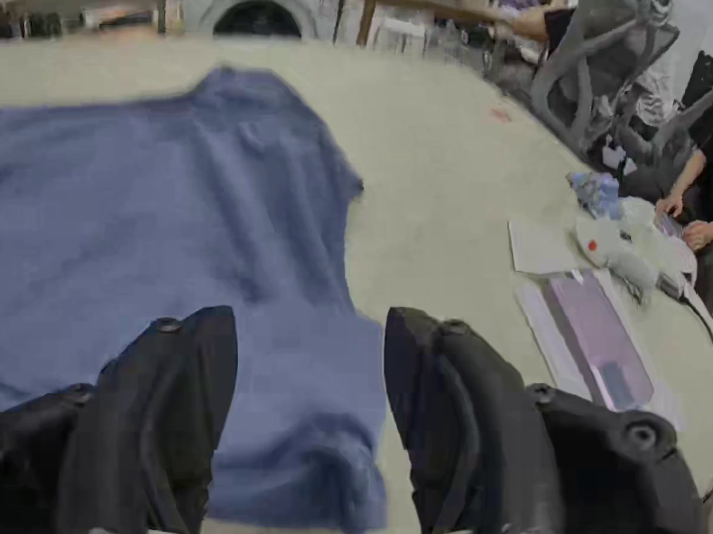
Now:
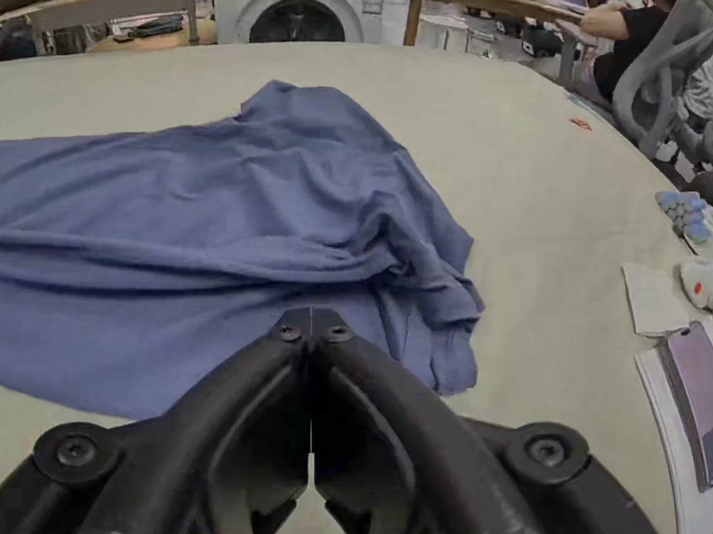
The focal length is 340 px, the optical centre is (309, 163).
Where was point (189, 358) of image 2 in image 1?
[130, 246]
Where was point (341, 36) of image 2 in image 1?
[297, 36]
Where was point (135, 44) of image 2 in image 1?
[105, 33]
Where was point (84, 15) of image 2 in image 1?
[60, 3]
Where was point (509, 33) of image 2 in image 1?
[472, 44]
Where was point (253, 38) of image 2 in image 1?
[215, 34]
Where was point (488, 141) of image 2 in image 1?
[401, 121]
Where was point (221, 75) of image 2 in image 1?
[180, 61]
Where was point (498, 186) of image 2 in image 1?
[399, 153]
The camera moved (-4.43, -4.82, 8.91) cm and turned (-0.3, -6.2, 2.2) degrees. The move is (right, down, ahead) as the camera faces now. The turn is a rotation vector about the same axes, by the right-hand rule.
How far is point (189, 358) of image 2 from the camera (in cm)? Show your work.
Same point in image 1: (130, 246)
Lens distortion: too large to triangulate
Estimated depth ≈ 18.3 cm
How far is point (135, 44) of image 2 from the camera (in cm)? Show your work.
Same point in image 1: (105, 33)
Lens distortion: too large to triangulate
Estimated depth ≈ 144.7 cm
